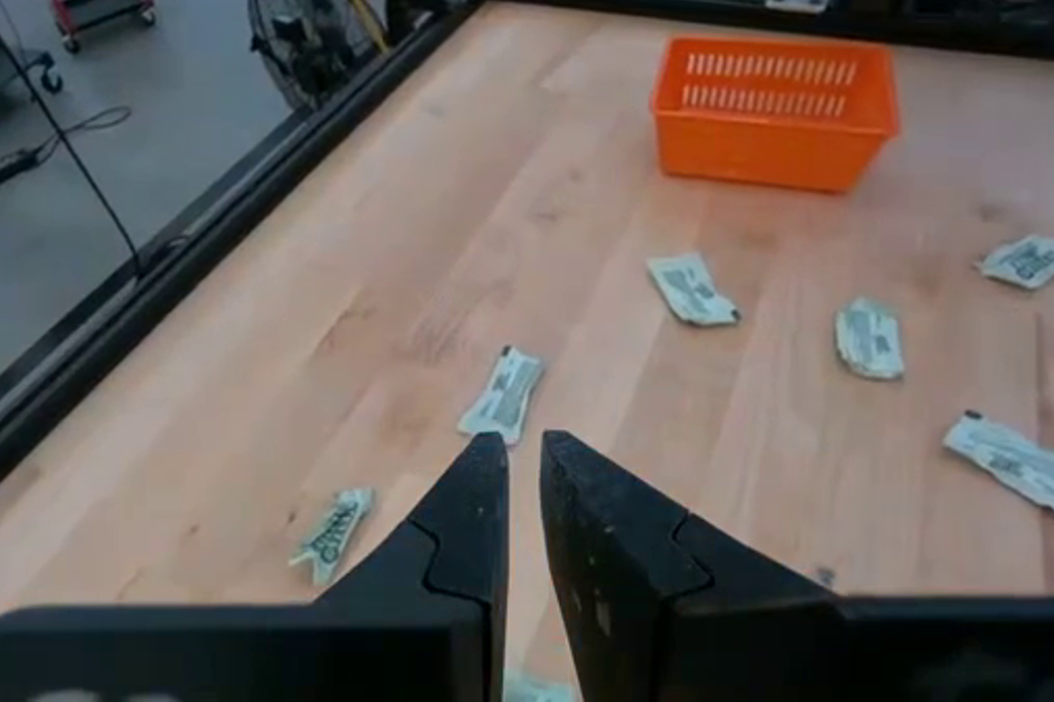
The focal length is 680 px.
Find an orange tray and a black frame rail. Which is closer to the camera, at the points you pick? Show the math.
Orange tray: at (761, 140), depth ≈ 44.3 cm
Black frame rail: at (932, 19), depth ≈ 55.7 cm
Depths: 44.3 < 55.7
Closer: orange tray
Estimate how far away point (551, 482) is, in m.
0.094
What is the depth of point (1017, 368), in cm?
35.4
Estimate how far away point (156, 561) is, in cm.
33.1
